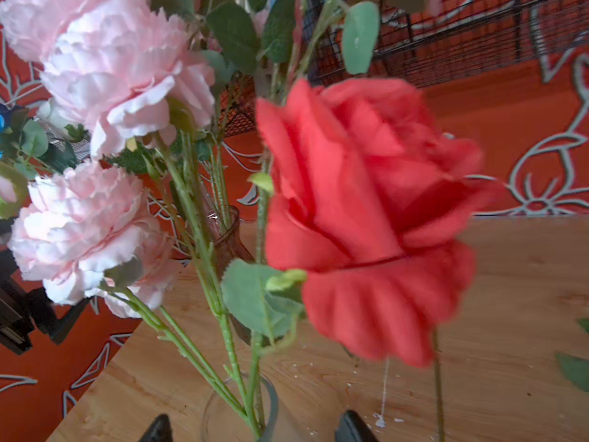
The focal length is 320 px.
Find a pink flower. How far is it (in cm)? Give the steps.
Position in the image: (121, 64)
Endpoints: (65, 117), (187, 44)
Size in the image = √((187 - 65)² + (117 - 44)²) = 142 px
True size ≈ 6.2 cm
Depth = focal length · true size / size in the image = 320 · 6.2 / 142 = 14.0 cm
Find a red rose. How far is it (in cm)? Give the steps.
Position in the image: (373, 202)
Endpoints: (268, 226), (466, 220)
Size in the image = √((466 - 268)² + (226 - 220)²) = 198 px
True size ≈ 5.9 cm
Depth = focal length · true size / size in the image = 320 · 5.9 / 198 = 9.5 cm
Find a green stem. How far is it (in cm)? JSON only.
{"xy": [439, 412], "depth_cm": 36.1}
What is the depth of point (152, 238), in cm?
18.2
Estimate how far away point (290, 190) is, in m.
0.10
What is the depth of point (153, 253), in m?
0.19
